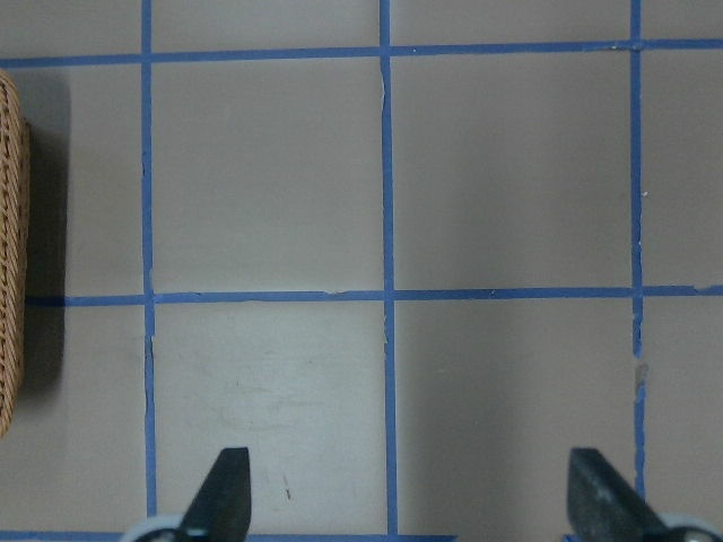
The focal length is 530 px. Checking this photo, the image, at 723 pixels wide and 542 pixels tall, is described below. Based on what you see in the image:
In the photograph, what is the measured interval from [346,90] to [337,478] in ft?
1.239

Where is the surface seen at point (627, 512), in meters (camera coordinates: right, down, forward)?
(0.054, 0.051, 0.112)

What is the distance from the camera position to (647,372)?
0.514 m

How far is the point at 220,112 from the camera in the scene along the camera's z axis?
507 millimetres

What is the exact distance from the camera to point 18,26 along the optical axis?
1.661 ft

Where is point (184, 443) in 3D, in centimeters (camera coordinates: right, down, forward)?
(-18.6, 17.1, 52.7)

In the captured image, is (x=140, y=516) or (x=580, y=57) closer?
(x=580, y=57)

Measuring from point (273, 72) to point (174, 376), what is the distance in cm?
31.1

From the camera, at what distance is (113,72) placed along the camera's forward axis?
507mm

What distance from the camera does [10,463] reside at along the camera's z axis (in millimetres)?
535

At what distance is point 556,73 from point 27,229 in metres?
0.531

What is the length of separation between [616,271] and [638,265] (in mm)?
22

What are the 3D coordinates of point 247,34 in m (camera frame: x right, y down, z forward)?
(-0.116, -0.225, 0.501)

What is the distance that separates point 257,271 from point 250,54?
207 mm

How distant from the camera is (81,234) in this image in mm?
518

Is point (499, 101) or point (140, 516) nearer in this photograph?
point (499, 101)

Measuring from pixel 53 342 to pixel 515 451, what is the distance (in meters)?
0.470

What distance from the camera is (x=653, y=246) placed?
0.506m

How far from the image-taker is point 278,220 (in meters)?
0.513

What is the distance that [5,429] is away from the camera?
1.578 feet
